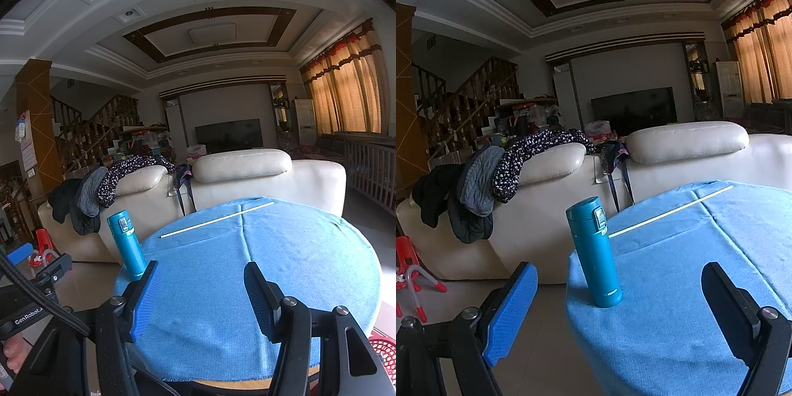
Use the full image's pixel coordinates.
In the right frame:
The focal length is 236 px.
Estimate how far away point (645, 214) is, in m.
0.788
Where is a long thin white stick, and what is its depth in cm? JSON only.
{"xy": [670, 210], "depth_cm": 78.1}
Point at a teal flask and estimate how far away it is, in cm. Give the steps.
Position in the image: (595, 251)
Edges: (578, 258), (611, 249)
Apparent size = sqrt((611 - 578)^2 + (258 - 249)^2) = 34 px
Real size ≈ 5.8 cm
Depth = focal length * real size / apparent size = 236 * 5.8 / 34 = 40.3 cm
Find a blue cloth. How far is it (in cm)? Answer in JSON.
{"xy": [753, 264], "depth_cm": 45.9}
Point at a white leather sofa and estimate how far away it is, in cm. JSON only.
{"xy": [657, 175], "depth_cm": 93.3}
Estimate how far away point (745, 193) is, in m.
0.791
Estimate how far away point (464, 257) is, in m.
1.205
